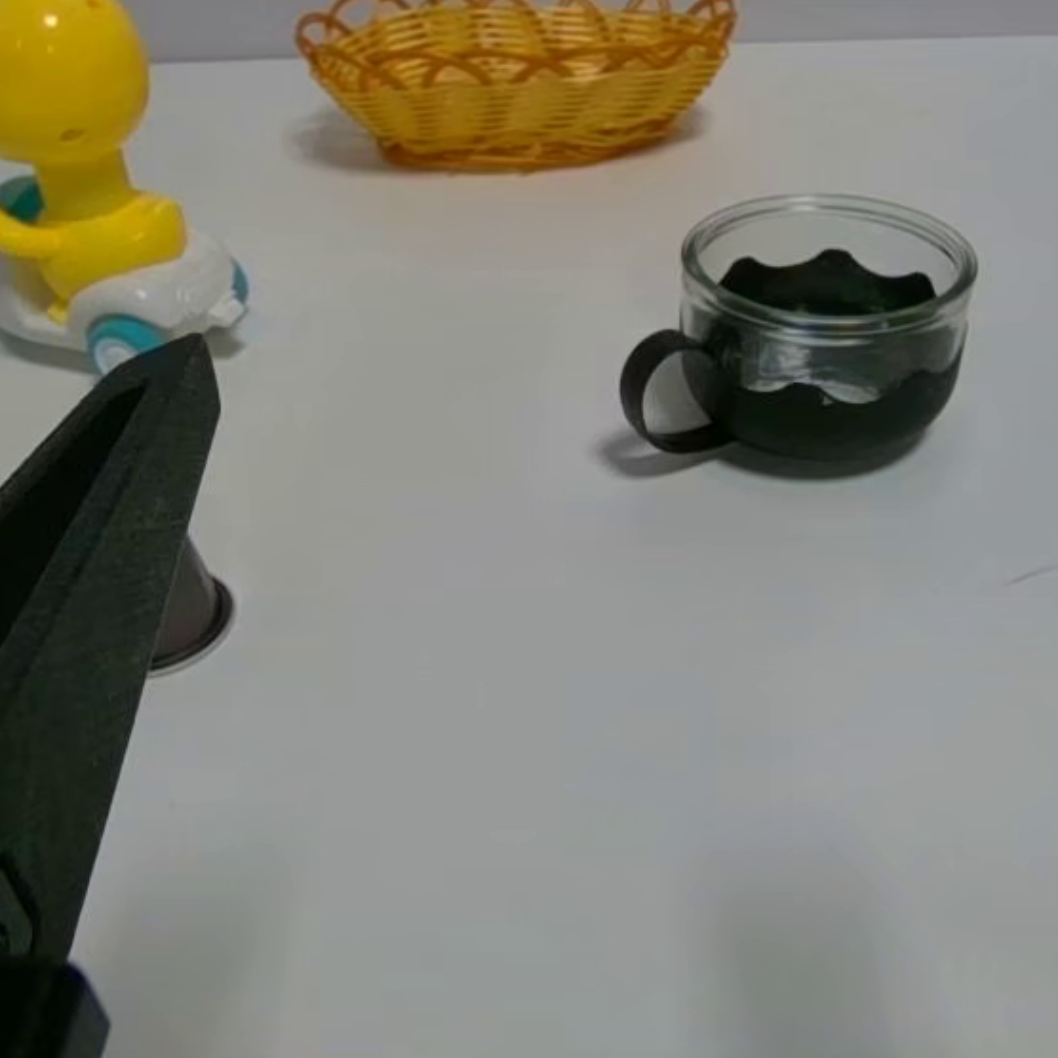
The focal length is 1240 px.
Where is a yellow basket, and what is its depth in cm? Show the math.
Position in the image: (501, 78)
Endpoints: (318, 81), (723, 60)
Size in pixels = √((723 − 318)² + (81 − 60)²) = 406 px
True size ≈ 16.3 cm
Depth = focal length × true size ÷ size in pixels = 1240 × 16.3 ÷ 406 = 49.8 cm
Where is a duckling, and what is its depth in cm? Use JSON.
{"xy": [44, 44], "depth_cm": 33.6}
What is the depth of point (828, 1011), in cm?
20.9
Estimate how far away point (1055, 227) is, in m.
0.453
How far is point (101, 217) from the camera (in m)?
0.371
